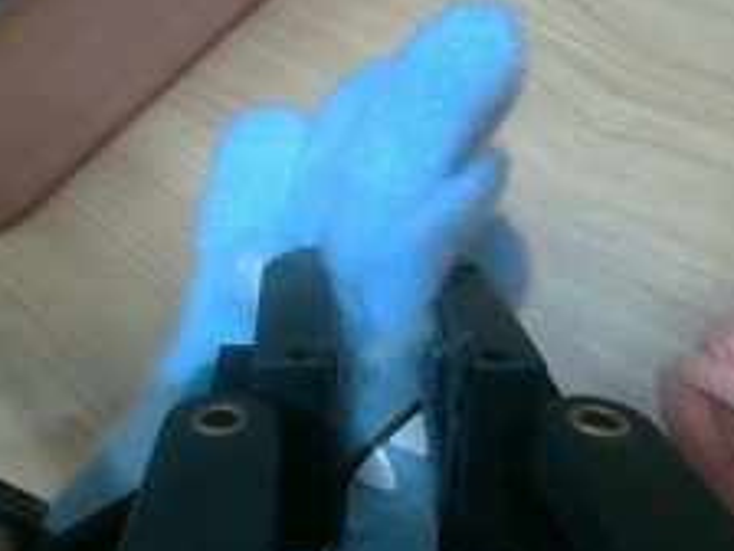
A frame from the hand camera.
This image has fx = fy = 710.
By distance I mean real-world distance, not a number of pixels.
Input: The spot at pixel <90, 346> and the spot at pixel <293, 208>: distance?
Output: I'd say 6.3 inches.
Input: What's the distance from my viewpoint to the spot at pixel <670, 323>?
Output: The camera is 7.6 inches from the spot at pixel <670, 323>.
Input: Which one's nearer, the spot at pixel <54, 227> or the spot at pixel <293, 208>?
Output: The spot at pixel <293, 208>, by the look of it.
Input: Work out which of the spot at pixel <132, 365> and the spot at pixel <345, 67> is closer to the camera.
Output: The spot at pixel <132, 365>, I think.
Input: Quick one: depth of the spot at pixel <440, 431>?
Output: Its depth is about 3.4 inches.
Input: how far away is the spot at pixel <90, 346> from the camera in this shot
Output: Close to 9.1 inches.
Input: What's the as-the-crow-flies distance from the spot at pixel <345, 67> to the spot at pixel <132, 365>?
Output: About 5.3 inches.
